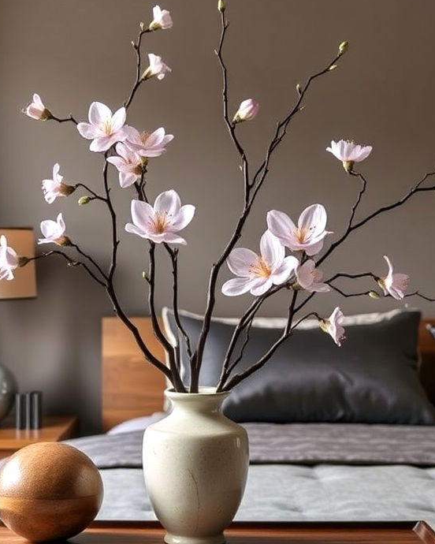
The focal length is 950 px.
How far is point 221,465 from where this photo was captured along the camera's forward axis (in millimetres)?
1518

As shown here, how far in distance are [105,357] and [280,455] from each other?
1.38 metres

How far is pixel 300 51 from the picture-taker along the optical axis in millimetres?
3828

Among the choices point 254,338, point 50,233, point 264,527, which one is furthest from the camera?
point 254,338

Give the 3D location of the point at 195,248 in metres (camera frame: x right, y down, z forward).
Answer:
(-0.09, -0.09, 3.82)

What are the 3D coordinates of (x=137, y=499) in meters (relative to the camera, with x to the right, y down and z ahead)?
(-0.17, 0.50, 2.08)

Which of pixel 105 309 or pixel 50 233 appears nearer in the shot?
pixel 50 233

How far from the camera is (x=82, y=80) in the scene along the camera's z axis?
3807 mm

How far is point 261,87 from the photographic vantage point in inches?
150

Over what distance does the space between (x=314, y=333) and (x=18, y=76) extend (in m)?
1.60

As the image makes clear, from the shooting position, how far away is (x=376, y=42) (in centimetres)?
383

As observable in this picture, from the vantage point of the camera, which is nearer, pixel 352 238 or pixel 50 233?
pixel 50 233

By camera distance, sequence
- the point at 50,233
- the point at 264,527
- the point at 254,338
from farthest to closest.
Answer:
the point at 254,338, the point at 264,527, the point at 50,233

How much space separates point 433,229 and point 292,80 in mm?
821

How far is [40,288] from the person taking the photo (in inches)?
150

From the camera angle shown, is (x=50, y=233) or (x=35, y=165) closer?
(x=50, y=233)

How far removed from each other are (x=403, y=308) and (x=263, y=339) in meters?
0.74

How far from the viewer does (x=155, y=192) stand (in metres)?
3.80

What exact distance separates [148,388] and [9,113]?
1237 mm

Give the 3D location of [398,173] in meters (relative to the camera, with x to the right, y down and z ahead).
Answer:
(0.72, -0.40, 3.83)

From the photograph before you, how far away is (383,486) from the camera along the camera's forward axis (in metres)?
2.24

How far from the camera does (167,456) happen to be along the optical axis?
1519 mm

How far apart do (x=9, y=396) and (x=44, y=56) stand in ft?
4.48
